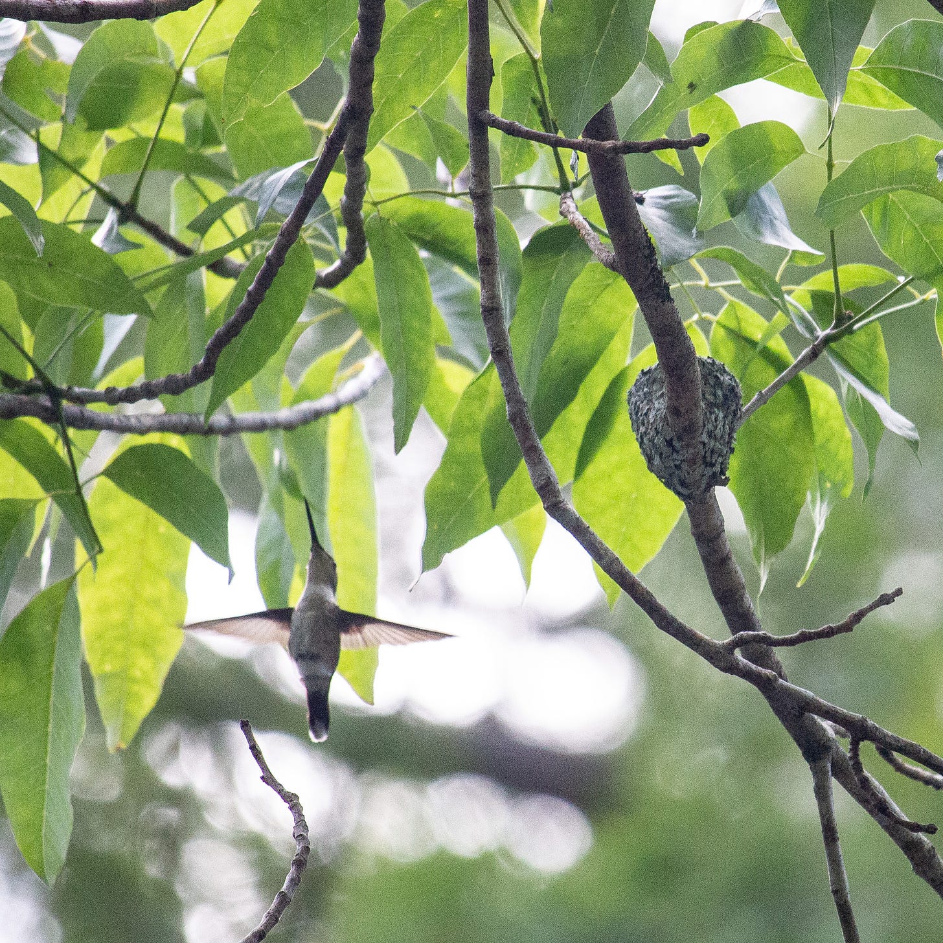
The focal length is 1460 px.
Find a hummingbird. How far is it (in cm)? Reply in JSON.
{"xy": [318, 631], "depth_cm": 56.4}
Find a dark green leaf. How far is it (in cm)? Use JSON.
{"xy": [401, 320], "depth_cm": 50.6}
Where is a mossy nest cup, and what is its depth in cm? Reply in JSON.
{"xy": [669, 445], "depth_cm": 46.2}
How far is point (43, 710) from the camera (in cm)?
51.7
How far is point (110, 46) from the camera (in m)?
0.536
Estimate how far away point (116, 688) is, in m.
0.602
